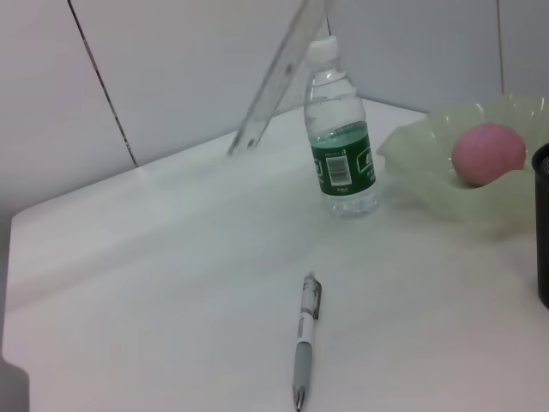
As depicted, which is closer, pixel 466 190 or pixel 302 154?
pixel 466 190

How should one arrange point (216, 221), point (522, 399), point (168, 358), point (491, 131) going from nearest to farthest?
1. point (522, 399)
2. point (168, 358)
3. point (491, 131)
4. point (216, 221)

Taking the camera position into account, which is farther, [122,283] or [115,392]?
[122,283]

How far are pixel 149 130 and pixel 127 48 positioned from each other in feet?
0.437

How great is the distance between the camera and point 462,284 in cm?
40.7

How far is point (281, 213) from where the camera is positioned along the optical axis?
590 millimetres

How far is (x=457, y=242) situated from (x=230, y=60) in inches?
22.11

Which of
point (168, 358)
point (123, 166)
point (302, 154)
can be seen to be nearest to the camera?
point (168, 358)

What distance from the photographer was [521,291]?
0.385 m

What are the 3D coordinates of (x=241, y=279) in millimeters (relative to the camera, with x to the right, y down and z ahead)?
(-36, 68, 489)

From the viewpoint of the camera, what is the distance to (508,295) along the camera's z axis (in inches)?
15.14

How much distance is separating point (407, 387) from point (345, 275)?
137mm

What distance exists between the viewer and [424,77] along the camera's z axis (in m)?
0.743

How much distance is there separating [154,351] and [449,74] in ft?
1.681

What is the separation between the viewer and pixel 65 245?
65.3 centimetres

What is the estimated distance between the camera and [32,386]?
42.2cm

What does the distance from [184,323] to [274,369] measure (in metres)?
0.112

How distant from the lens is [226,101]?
904 millimetres

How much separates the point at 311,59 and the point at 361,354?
269 millimetres

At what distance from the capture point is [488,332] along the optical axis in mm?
357

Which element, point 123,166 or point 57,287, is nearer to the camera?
point 57,287

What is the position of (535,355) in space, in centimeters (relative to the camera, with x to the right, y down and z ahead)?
(16.1, 9.3, 33.0)

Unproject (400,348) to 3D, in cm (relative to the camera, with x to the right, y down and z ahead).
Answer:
(8.3, 9.8, 36.3)
